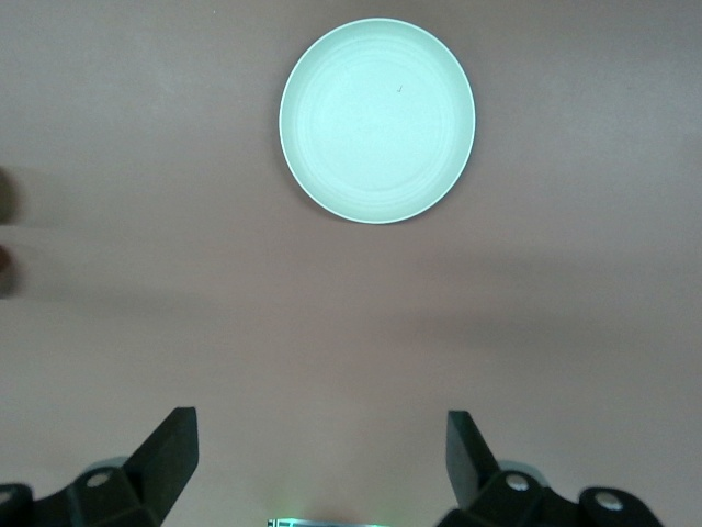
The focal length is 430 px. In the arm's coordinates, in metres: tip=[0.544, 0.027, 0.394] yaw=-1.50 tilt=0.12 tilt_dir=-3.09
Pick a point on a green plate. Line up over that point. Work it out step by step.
Green plate: at (376, 123)
Where the gripper would land: (342, 240)
Offset right in the image ≈ 0.043 m
Offset up in the image ≈ 0.142 m
Image right, in the arm's axes = (cos(yaw), sin(yaw)) = (cos(-1.50), sin(-1.50)) = (0.071, -0.997)
Image up, in the arm's axes = (-sin(yaw), cos(yaw)) = (0.997, 0.071)
Move = offset right × image right + offset up × image up = 0.043 × (0.071, -0.997) + 0.142 × (0.997, 0.071) = (0.145, -0.033) m
Target = tip + move = (0.544, 0.027) + (0.145, -0.033) = (0.689, -0.006) m
Distance to move = √(0.145² + (-0.033)²) = 0.149 m
Lined up to begin with (within 0.02 m)? 0.149 ≥ 0.02, so no
